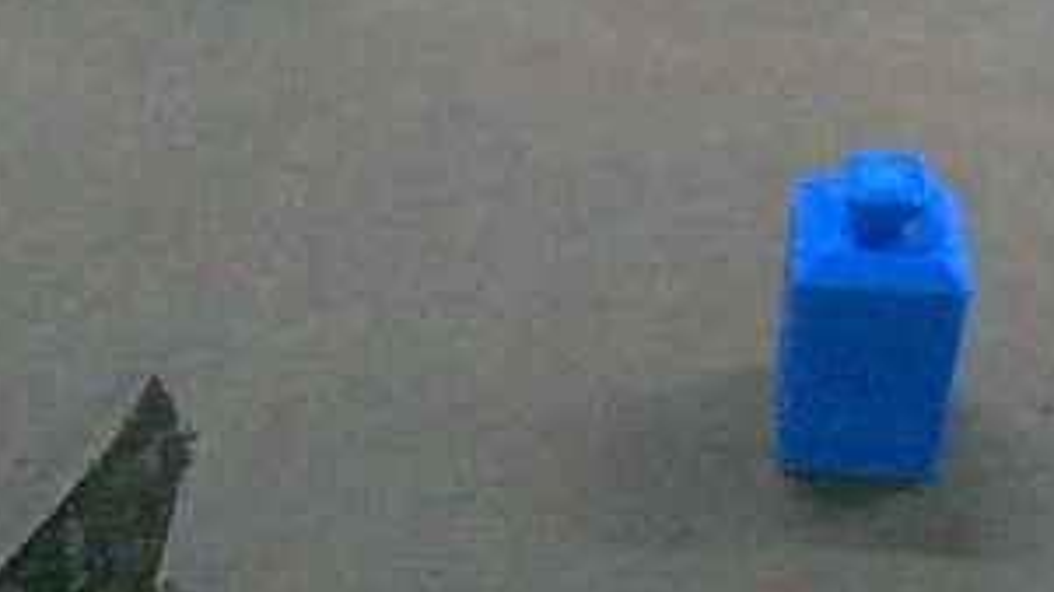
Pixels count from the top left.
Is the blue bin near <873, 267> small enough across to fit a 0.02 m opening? No
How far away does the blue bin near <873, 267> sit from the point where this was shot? Maybe 0.362 m.
